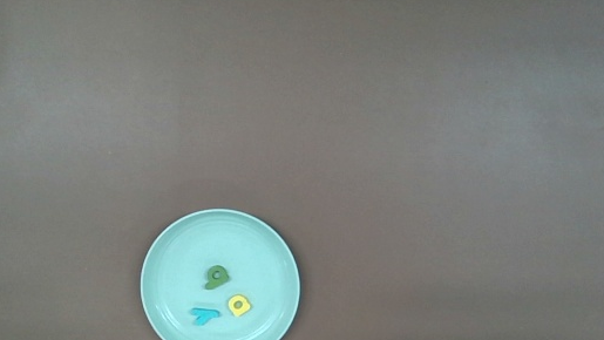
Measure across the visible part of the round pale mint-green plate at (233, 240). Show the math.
True size ≈ 19.8 cm
Edge pixels: (141, 286), (299, 286)
Apparent size = 299 - 141 = 158 px
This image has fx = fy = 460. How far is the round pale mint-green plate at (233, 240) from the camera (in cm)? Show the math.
Distance = focal length * true size / apparent size = 460 * 19.8 / 158 = 57.6 cm
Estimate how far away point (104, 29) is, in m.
0.55
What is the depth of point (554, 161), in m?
0.56
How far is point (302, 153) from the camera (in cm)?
56.7
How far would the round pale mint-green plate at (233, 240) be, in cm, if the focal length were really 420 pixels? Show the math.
Distance = focal length * true size / apparent size = 420 * 19.8 / 158 = 52.6 cm
